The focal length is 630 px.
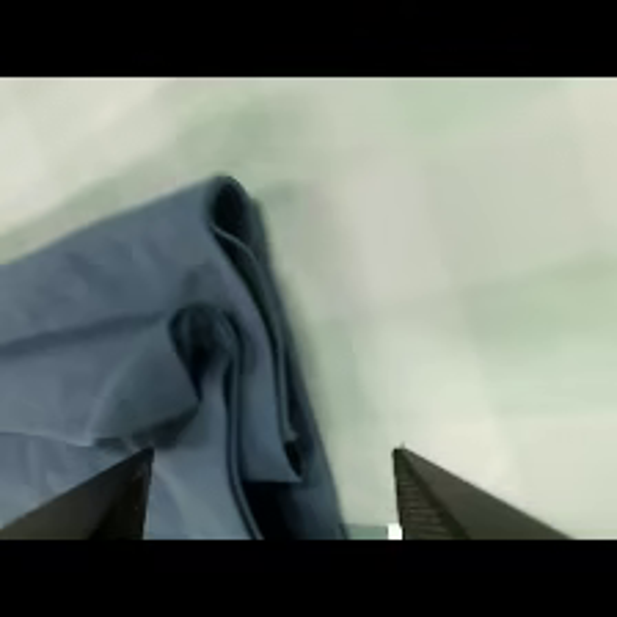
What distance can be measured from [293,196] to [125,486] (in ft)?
0.35

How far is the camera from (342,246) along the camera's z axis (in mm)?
204

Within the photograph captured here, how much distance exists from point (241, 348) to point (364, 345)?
0.05 meters

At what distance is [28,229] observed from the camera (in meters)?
0.31

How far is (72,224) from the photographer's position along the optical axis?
29.0 centimetres

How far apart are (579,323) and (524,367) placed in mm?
21

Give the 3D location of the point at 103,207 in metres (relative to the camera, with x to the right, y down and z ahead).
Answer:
(-0.071, -0.058, 0.273)

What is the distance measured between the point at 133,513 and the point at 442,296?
10.9 cm

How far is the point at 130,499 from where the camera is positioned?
0.561ft

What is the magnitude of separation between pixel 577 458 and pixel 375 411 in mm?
65

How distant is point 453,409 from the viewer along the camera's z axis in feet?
0.66

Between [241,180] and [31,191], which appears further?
[31,191]

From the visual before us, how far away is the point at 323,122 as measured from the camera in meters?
0.19

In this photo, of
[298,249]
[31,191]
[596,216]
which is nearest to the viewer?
[596,216]

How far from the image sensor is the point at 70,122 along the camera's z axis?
10.36 inches

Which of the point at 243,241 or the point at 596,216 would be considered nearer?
the point at 596,216

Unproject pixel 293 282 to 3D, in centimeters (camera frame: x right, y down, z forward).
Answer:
(0.9, -2.1, 22.2)

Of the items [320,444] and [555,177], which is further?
[320,444]

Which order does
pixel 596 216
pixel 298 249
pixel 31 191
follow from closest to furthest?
1. pixel 596 216
2. pixel 298 249
3. pixel 31 191

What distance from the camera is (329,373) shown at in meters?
0.23

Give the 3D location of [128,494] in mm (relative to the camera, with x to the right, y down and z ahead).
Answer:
(-37, 40, 168)

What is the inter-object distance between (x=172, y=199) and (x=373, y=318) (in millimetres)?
85

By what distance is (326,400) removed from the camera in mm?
235
